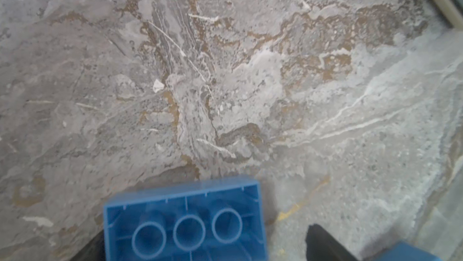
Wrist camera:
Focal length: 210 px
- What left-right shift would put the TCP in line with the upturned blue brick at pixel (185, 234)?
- Left by 1.1 cm.
